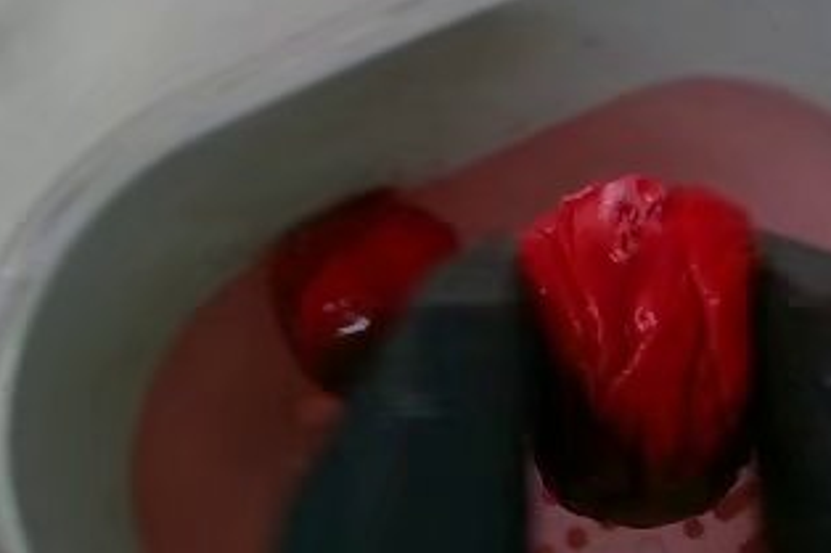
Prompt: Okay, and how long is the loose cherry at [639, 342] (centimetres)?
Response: I'd guess 2.9 cm.

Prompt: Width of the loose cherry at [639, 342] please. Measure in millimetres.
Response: 16 mm wide.

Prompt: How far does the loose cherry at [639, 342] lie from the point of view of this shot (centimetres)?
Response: It's roughly 7.8 cm from the lens.

